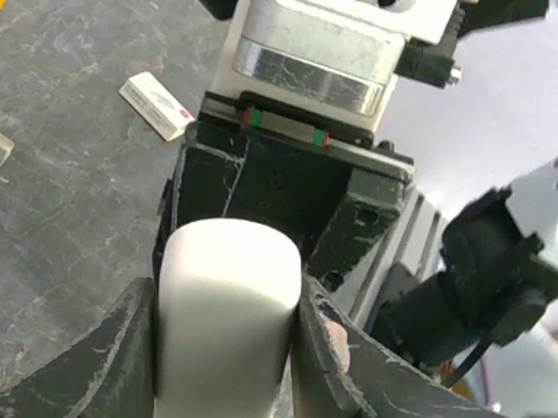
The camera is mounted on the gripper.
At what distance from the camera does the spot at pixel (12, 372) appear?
27.6 cm

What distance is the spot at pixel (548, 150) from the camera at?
73.4 cm

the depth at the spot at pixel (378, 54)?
16.9 cm

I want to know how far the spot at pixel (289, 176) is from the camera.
22.5 cm

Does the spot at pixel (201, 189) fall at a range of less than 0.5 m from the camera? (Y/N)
Y

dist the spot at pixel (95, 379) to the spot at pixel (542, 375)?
70.6 cm

